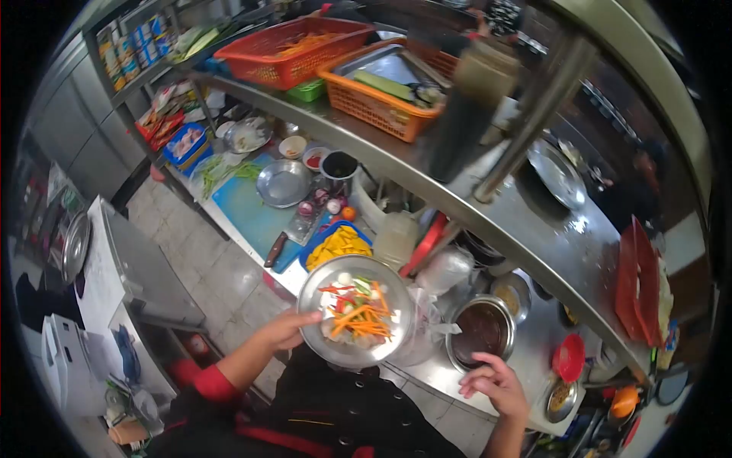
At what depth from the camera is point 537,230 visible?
336 millimetres

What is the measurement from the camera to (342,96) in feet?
1.152

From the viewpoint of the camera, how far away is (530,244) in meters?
0.321

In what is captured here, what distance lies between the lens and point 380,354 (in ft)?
1.243

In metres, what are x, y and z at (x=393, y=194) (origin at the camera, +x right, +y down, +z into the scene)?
(0.078, -0.114, 0.754)

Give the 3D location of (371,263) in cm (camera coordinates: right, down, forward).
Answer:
(0.4, 6.2, 42.6)

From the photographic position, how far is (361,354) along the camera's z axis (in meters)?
0.379

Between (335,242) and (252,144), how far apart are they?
0.556 meters

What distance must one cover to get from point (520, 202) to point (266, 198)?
738 mm

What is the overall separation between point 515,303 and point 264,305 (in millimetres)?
1492

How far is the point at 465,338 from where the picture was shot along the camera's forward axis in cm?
64.8

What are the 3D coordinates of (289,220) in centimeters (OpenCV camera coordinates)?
(-27.0, -3.0, 76.6)

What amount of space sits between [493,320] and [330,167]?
2.588 feet

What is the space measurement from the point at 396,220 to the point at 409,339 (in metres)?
0.321

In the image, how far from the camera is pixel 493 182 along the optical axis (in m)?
0.306

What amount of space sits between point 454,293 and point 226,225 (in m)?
0.847

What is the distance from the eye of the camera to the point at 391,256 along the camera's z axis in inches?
22.39

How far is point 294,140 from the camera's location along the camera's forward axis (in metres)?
0.881
